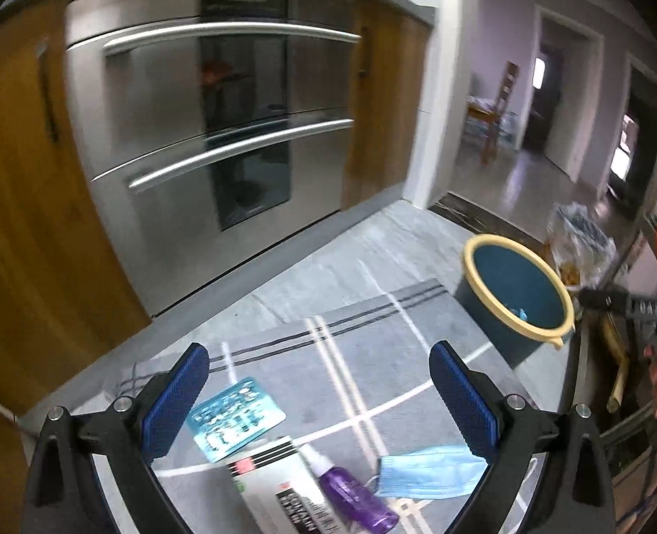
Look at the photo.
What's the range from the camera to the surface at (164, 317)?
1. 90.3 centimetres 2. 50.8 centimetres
2.
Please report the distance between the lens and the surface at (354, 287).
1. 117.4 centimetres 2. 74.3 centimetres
2.
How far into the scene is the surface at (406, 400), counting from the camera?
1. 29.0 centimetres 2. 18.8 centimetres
1.
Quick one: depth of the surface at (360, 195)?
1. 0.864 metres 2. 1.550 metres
1.
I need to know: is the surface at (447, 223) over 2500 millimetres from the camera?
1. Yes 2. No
2.
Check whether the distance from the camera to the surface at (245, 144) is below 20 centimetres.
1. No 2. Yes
1.
